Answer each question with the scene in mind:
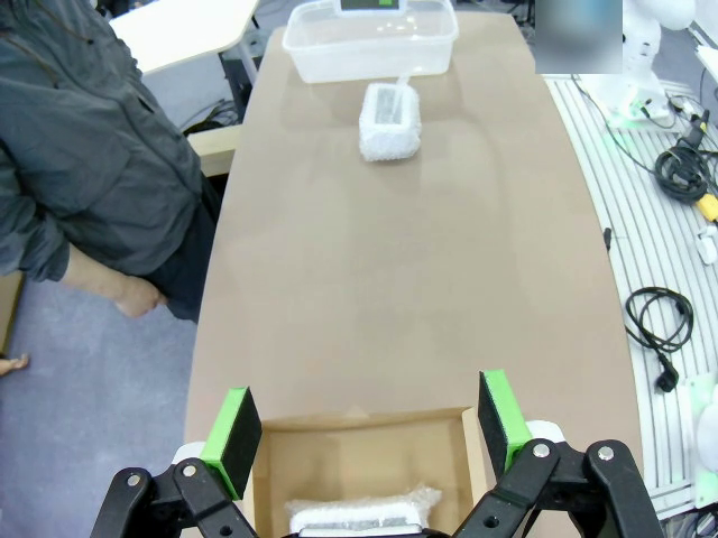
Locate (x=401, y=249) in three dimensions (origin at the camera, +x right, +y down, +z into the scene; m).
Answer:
(0.054, -0.036, 0.569)

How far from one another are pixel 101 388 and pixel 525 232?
5.862ft

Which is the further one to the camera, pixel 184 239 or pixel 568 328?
pixel 184 239

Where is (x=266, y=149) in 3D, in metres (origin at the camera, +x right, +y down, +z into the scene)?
(-0.171, -0.224, 0.689)

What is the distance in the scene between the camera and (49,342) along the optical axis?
64.92 inches

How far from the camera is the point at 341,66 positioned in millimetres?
704

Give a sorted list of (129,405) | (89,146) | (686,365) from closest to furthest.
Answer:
(89,146) < (686,365) < (129,405)

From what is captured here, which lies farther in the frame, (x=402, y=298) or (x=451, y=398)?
(x=402, y=298)

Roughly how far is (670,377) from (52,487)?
7.481 ft

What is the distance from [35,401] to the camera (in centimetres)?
151.7

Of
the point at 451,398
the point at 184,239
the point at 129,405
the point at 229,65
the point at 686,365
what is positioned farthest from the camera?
the point at 229,65

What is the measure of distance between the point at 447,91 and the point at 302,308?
48.5 centimetres

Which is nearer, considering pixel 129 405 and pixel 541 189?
pixel 541 189

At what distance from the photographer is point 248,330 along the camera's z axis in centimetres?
54.2

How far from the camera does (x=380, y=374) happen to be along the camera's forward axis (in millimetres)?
495

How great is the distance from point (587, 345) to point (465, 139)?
1.260 feet

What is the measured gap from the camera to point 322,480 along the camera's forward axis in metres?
0.445

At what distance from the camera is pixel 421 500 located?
0.382m

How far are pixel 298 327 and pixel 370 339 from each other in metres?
0.097

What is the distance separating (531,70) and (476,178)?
33.5 centimetres

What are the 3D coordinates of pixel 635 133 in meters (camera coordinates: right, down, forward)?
(0.650, -0.337, 0.777)

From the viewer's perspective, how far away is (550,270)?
20.72 inches

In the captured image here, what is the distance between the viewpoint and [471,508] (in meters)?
0.404
